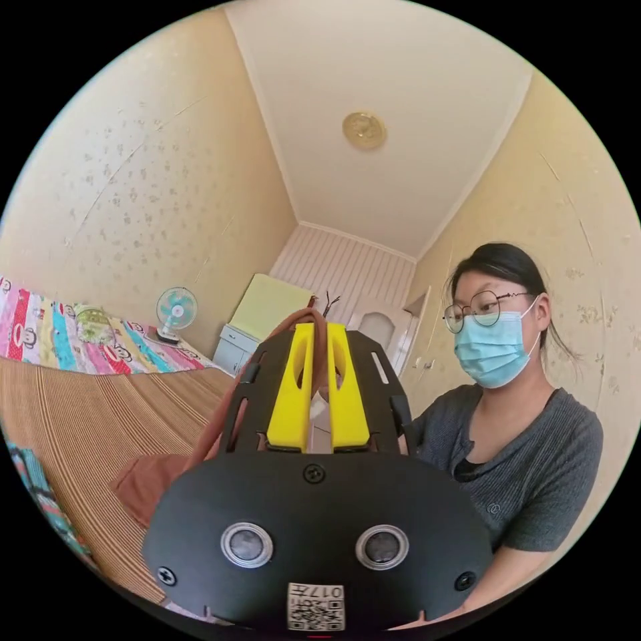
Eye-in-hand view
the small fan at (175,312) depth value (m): 1.4
